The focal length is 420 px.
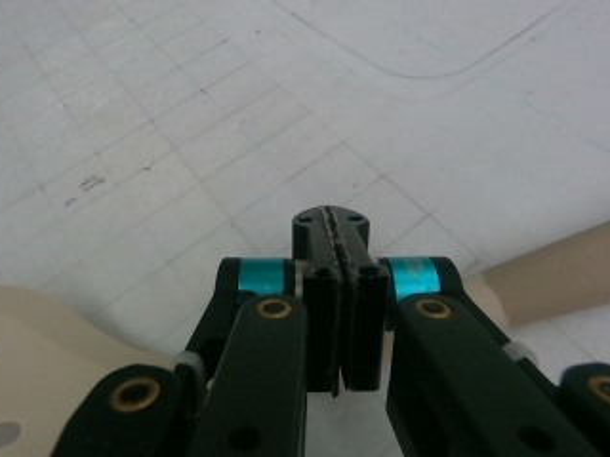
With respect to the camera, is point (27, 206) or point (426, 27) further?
point (426, 27)

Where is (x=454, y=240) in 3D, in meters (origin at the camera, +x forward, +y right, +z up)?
(0.124, 0.044, -0.004)

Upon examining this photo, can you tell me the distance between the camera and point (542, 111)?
0.477ft

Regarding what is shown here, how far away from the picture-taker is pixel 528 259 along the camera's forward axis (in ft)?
0.35

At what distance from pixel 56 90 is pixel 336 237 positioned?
0.503 feet

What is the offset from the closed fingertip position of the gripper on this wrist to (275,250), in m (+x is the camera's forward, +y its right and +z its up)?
(0.014, -0.012, 0.000)

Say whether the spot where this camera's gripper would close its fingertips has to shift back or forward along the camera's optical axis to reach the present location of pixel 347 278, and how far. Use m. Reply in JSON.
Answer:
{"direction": "back", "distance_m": 0.036}

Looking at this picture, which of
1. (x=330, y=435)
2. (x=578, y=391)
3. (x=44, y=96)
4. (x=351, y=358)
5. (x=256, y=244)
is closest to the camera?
(x=578, y=391)

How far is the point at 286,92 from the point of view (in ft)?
0.52

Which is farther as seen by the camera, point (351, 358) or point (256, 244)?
point (256, 244)

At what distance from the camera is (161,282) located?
124 mm

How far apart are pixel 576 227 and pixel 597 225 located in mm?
10

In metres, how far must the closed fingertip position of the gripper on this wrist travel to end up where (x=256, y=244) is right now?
0.02

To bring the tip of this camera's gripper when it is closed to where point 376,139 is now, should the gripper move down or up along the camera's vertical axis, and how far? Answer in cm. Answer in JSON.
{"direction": "up", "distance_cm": 3.7}

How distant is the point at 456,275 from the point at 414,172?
2.42 inches

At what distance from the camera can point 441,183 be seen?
13.4cm

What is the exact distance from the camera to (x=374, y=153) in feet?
0.47

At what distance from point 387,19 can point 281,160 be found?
84 millimetres

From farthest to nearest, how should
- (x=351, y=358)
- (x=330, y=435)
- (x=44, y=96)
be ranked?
(x=44, y=96) → (x=330, y=435) → (x=351, y=358)

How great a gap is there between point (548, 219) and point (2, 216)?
7.06 inches

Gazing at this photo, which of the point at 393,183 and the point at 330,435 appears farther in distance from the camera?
the point at 393,183

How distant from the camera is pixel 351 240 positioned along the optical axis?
0.09 meters

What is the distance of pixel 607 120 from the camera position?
0.14 metres

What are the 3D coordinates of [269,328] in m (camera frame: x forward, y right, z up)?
(0.064, -0.005, -0.015)

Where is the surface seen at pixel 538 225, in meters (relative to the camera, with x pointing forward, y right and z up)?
(0.124, 0.068, 0.001)

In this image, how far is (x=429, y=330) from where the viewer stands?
64 millimetres

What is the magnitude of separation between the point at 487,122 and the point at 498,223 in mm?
40
